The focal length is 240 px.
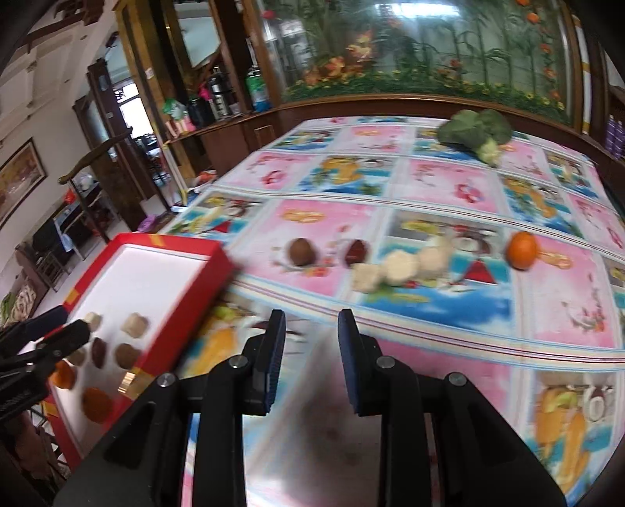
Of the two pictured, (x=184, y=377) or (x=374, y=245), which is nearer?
(x=184, y=377)

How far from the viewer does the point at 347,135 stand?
1.477 ft

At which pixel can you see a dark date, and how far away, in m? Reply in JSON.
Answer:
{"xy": [356, 252], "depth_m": 0.195}

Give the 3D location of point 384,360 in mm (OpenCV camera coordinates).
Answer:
(26, 37, 77)

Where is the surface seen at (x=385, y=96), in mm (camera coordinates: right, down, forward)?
(369, -786, 939)

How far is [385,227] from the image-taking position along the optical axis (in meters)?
0.228

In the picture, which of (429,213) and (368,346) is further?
(429,213)

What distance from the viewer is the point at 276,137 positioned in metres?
1.362

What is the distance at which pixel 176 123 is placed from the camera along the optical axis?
1477mm

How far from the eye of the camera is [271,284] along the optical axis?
0.683 ft

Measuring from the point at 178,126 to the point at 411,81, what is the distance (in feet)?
5.486

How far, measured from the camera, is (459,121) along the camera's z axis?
299 mm

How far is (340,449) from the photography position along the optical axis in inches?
4.02

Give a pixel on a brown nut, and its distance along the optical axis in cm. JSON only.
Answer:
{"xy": [302, 252], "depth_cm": 20.4}

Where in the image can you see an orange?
[522,250]

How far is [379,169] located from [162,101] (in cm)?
202.6

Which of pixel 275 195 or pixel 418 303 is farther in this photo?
pixel 275 195

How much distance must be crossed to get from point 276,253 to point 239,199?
14.7cm

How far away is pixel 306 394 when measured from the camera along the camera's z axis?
133 mm

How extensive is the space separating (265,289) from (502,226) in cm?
24.7
